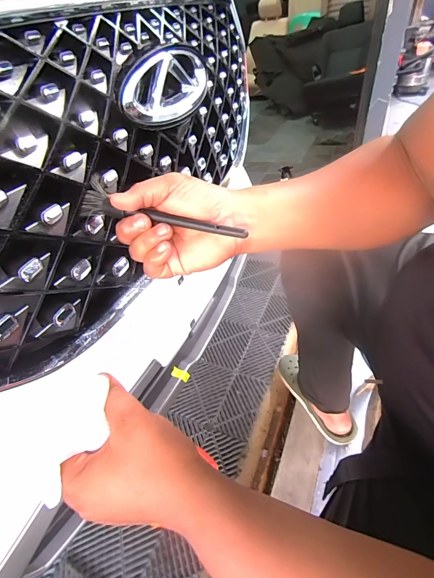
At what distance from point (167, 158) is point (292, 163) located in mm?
2350

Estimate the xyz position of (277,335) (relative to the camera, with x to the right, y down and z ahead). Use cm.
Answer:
(22.8, 17.4, 112.5)

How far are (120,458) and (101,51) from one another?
40.7 centimetres

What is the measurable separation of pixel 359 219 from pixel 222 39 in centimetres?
50.8

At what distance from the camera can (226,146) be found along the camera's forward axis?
674 millimetres

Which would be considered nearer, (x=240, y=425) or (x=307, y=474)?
(x=307, y=474)

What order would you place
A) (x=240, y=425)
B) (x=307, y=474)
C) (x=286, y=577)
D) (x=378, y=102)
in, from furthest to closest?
1. (x=378, y=102)
2. (x=240, y=425)
3. (x=307, y=474)
4. (x=286, y=577)

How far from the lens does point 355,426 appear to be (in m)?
0.811

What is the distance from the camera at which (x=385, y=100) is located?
1.568 m

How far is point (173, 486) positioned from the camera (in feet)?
0.702

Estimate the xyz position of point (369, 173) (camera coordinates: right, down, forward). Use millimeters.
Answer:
(161, -122, 316)

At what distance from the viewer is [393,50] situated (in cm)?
148.5

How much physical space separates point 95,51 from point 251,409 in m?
0.896

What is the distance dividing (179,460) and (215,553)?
60 mm

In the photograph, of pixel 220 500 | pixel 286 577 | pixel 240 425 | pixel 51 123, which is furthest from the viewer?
pixel 240 425

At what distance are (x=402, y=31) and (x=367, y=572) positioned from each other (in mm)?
2078

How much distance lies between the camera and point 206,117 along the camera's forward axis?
53.5 cm

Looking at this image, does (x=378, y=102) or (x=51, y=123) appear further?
(x=378, y=102)

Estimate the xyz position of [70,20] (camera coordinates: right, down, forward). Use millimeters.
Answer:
(-148, -272, 302)

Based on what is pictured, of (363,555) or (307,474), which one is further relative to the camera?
(307,474)

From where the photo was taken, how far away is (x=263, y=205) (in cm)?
31.3

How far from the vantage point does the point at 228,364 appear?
3.402 feet

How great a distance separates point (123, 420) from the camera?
8.91 inches
